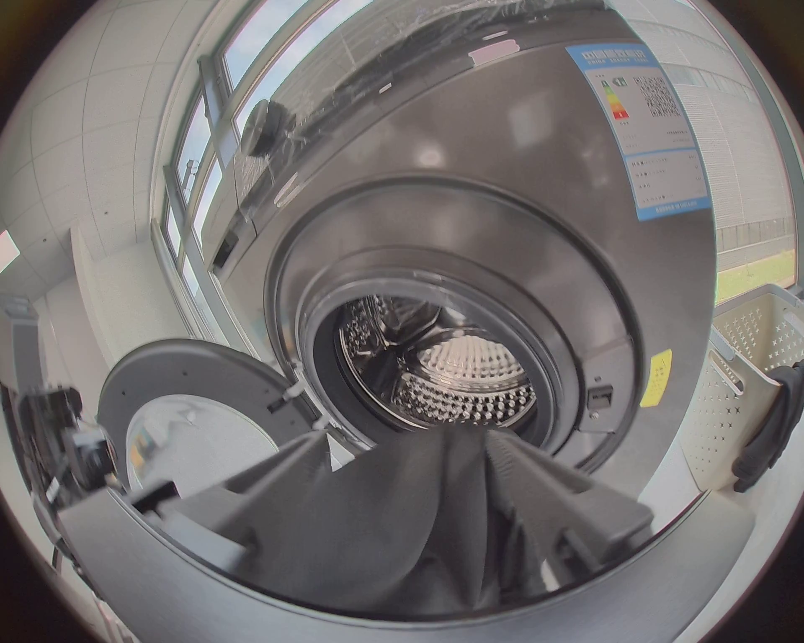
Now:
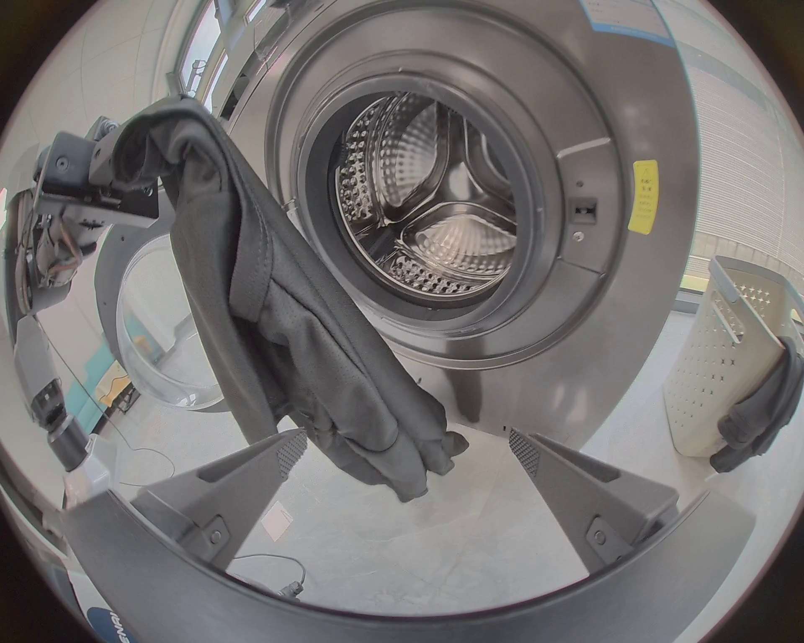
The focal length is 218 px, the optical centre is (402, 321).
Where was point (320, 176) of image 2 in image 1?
[327, 341]
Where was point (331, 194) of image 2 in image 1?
[338, 349]
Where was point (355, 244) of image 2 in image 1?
[366, 391]
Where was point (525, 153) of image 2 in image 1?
[547, 361]
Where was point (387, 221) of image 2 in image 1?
[388, 343]
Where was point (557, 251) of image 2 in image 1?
[574, 425]
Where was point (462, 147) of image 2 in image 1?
hidden
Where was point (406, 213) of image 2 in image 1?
[406, 335]
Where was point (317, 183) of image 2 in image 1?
[324, 349]
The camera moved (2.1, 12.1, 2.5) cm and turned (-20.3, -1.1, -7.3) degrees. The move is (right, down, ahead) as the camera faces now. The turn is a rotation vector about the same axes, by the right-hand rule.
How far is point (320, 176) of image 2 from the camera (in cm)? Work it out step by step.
In image 1: (327, 341)
Lens distortion: too large to triangulate
Estimated depth ≈ 27.3 cm
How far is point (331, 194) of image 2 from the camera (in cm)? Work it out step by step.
In image 1: (338, 349)
Lens distortion: too large to triangulate
Estimated depth ≈ 32.3 cm
